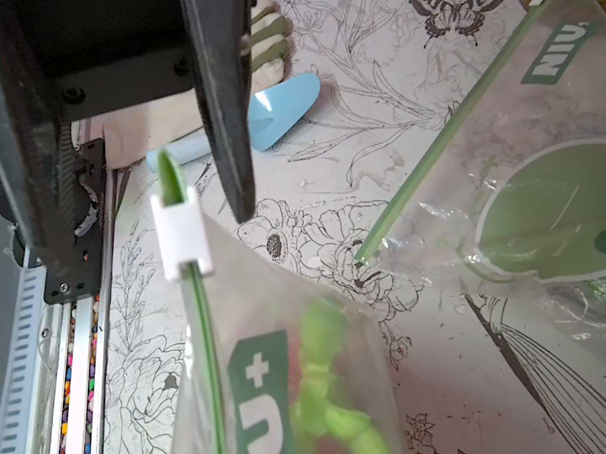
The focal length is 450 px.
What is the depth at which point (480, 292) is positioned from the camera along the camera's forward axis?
373 mm

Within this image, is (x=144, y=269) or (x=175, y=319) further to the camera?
(x=144, y=269)

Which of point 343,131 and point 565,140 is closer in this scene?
point 565,140

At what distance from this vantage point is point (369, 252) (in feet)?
1.27

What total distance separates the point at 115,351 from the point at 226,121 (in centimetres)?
38.9

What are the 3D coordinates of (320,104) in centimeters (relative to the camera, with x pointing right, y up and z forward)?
(1.4, 12.0, 49.0)

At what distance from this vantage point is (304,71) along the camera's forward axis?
51.4cm

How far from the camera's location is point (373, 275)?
15.71 inches

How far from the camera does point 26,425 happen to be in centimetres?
41.3

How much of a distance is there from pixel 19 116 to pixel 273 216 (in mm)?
352

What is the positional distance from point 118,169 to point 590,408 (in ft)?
1.61

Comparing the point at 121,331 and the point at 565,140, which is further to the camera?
the point at 121,331

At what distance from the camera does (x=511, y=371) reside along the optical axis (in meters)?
0.35

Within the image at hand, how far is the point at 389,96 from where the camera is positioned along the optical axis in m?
0.47

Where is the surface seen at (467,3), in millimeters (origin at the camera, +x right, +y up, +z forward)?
(157, 207, 494)

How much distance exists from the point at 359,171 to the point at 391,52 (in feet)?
0.44

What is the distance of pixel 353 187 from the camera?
1.439 ft

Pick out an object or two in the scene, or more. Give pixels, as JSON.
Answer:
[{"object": "white slider", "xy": [181, 239]}]
